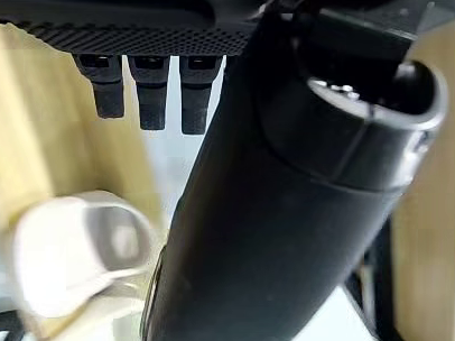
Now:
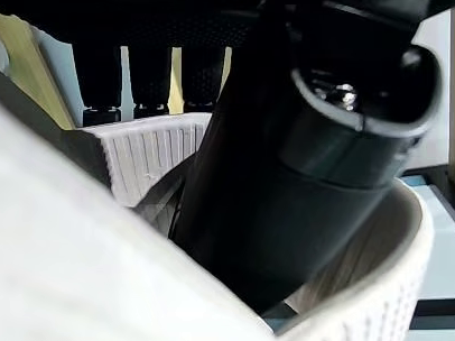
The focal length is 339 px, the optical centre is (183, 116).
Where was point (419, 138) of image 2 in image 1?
on the gripper
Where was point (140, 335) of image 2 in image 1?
out of view
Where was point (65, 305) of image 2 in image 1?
out of view
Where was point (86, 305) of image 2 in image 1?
out of view
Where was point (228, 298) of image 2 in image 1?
out of view
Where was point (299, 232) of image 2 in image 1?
on the gripper
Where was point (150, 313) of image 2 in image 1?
out of view
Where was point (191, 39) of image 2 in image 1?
on the gripper
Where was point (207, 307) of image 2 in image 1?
out of view
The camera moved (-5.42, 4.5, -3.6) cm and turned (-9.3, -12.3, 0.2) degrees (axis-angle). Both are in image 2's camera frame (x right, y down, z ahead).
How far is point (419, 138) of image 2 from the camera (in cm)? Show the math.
Match in image 1: it moves with the camera, so can't triangulate
Depth by eye ≈ 6.2 cm
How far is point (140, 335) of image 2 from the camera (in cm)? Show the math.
Match in image 1: out of view, so can't triangulate
Depth by eye ≈ 5.9 cm
